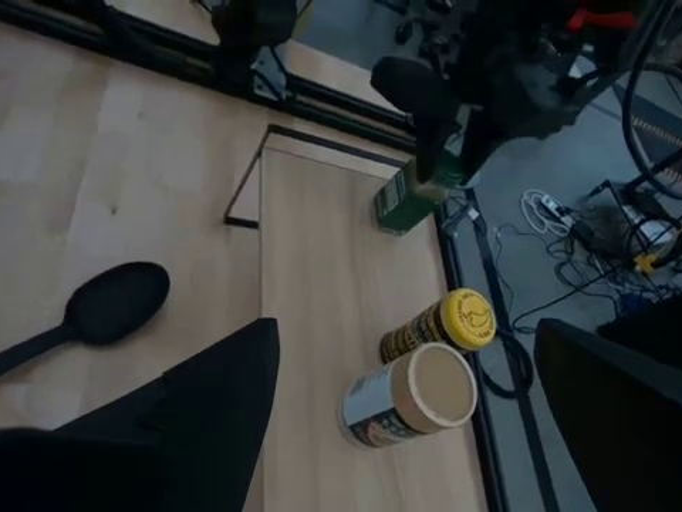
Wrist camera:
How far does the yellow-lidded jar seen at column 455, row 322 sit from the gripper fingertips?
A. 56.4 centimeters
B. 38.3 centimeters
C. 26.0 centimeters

C. 26.0 centimeters

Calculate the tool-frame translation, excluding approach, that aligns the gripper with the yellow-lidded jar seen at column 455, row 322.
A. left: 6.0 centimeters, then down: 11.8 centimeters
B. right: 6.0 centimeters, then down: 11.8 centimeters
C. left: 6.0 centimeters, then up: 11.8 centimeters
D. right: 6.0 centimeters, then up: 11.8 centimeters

B. right: 6.0 centimeters, then down: 11.8 centimeters

